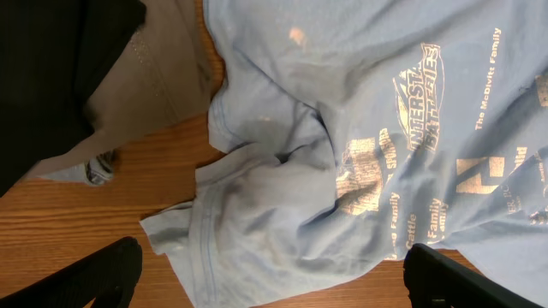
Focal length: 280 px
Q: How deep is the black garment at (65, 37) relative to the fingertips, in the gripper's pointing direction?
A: approx. 104 mm
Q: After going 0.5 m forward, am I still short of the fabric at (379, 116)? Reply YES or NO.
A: NO
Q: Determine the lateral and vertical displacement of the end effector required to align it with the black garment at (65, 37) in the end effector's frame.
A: 122 mm left; 63 mm up
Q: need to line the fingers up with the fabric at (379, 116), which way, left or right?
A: right
